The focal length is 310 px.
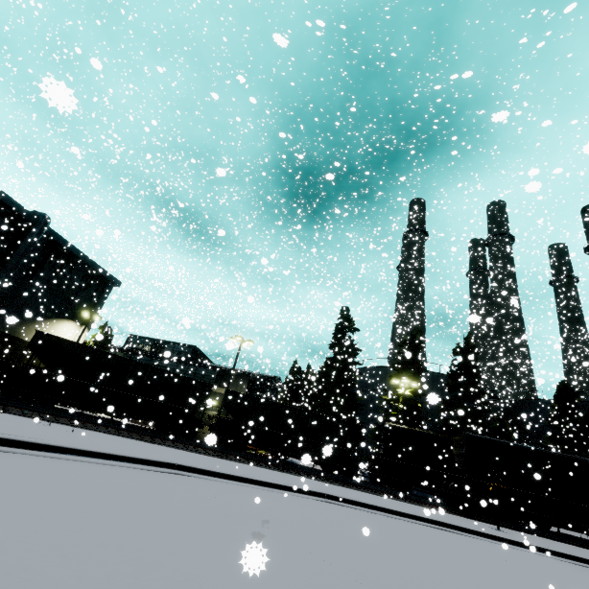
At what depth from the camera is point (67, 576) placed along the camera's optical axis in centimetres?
308

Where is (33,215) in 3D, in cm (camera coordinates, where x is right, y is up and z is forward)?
(-2553, 765, 2982)

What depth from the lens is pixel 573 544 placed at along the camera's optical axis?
60.3 feet

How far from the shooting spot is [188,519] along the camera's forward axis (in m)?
5.85

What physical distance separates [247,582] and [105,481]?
16.5 feet

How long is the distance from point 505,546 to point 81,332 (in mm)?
42486

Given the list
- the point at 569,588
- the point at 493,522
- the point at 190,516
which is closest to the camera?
the point at 190,516

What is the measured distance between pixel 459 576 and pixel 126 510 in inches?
281

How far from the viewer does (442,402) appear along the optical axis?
36148 mm

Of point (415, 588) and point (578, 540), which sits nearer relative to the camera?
point (415, 588)

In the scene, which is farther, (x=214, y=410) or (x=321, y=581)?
(x=214, y=410)

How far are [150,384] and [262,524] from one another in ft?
59.6

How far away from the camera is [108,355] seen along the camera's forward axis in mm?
21265

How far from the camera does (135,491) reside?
6.87 metres

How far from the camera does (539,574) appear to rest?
362 inches

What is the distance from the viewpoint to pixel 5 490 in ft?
16.2

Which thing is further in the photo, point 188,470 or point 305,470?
point 305,470

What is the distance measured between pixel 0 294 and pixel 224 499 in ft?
108

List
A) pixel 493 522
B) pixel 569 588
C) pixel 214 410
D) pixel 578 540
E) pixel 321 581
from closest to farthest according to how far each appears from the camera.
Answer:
pixel 321 581 < pixel 569 588 < pixel 493 522 < pixel 578 540 < pixel 214 410

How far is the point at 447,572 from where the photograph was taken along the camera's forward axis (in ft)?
22.5

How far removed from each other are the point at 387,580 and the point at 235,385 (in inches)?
1189

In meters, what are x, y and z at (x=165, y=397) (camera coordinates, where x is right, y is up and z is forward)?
(-9.46, -7.62, 22.44)

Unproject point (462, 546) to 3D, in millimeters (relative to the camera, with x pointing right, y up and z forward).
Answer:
(5771, -8660, 10564)
